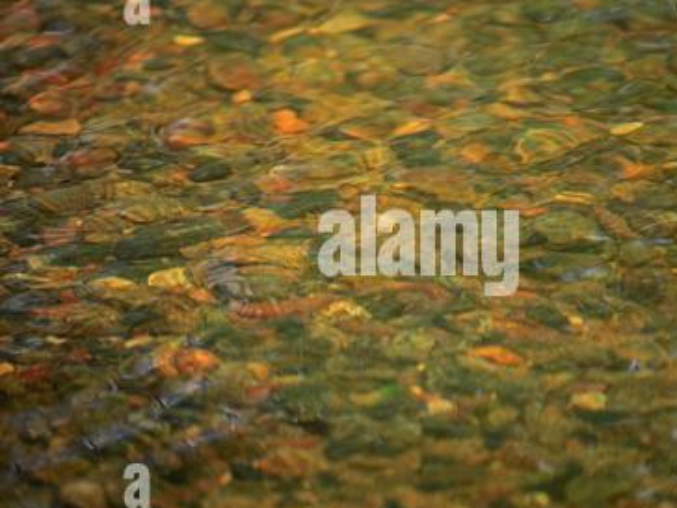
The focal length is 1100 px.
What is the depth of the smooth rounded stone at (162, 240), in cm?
293.2
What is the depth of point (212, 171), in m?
3.207
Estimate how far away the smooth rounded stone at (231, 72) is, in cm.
366.8
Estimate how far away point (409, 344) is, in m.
2.553
